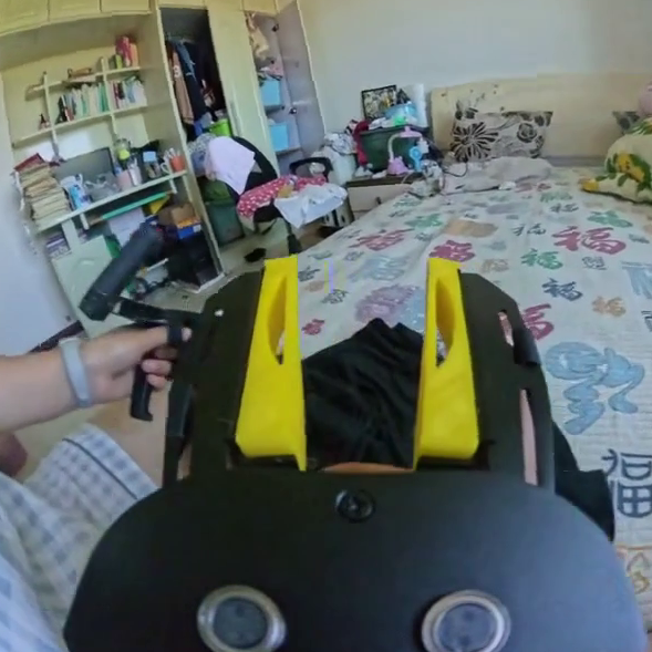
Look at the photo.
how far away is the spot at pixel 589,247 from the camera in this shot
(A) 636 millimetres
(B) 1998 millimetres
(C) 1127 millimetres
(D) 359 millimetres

(A) 636 millimetres

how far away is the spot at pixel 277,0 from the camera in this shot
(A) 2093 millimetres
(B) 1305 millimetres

(A) 2093 millimetres

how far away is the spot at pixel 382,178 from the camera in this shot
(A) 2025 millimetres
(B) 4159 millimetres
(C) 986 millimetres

(A) 2025 millimetres

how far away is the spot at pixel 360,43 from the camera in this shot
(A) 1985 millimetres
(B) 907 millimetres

(A) 1985 millimetres

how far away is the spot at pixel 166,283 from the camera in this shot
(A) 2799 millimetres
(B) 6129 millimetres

(A) 2799 millimetres

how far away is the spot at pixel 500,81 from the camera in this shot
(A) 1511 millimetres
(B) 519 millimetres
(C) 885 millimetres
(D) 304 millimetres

(A) 1511 millimetres

